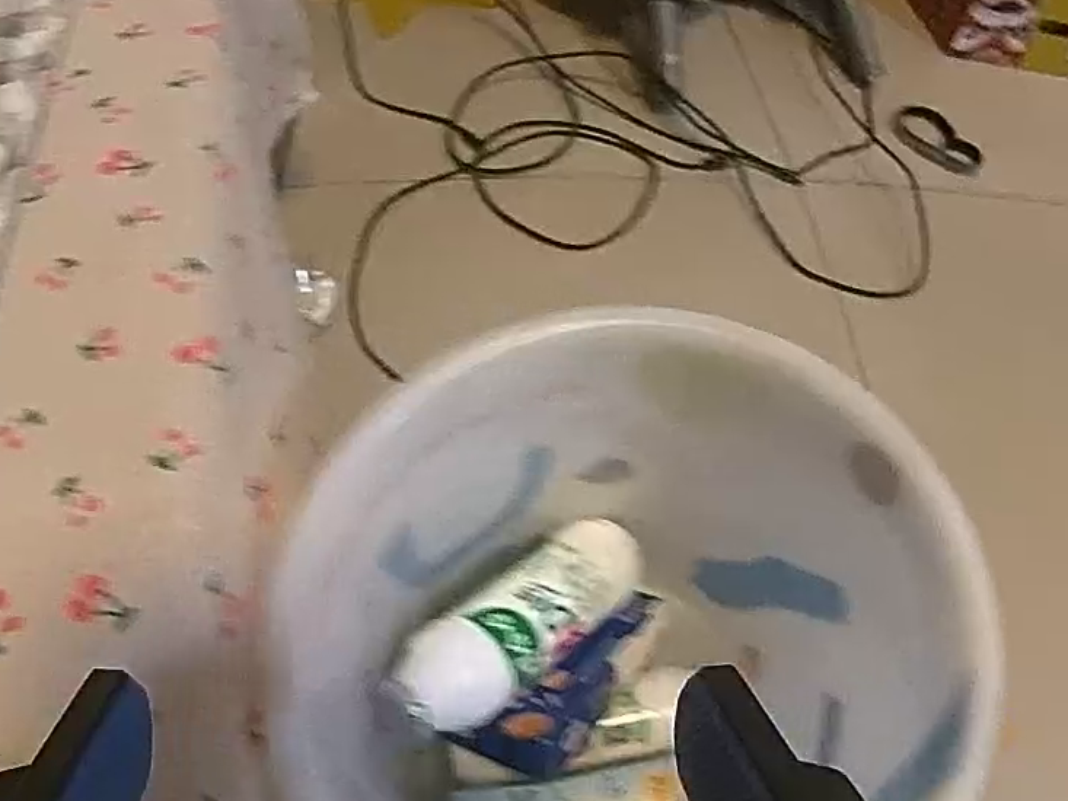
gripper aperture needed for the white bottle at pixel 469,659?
3.3 centimeters

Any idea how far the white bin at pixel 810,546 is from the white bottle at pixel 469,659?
11.7 centimeters

